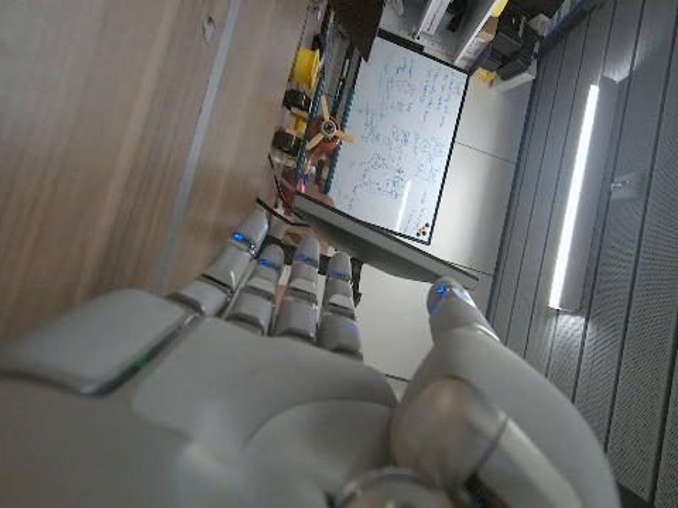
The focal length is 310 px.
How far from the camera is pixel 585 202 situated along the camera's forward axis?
1.62 meters

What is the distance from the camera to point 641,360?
1236 mm

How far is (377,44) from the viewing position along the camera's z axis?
213.7 cm

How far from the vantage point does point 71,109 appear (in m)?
0.14

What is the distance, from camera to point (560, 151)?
2007 mm

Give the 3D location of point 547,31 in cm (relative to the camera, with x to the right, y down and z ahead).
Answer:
(157.3, -154.6, 230.2)

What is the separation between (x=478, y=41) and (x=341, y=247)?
85.30 inches

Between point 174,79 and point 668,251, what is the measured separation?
1.83 meters

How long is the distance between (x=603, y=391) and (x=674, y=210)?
0.79m

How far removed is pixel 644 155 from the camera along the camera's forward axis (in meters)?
1.45

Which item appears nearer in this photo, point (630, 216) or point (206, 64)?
point (206, 64)

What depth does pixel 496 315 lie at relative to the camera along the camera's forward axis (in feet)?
7.16

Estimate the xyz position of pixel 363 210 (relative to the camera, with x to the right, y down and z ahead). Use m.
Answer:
(0.171, -0.265, 2.091)

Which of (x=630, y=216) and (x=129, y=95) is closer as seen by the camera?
(x=129, y=95)

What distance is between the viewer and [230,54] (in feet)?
0.95

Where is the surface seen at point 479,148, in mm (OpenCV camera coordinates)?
(1093, -751, 2378)

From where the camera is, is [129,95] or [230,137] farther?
[230,137]

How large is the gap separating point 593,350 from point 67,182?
193.8 centimetres

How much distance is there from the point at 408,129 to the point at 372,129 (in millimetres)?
258

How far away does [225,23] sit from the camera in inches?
10.42

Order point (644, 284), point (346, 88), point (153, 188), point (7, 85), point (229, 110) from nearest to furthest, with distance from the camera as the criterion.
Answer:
point (7, 85) < point (153, 188) < point (229, 110) < point (644, 284) < point (346, 88)

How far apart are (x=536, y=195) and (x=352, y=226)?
6.873ft

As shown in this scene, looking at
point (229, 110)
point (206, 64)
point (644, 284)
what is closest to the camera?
point (206, 64)
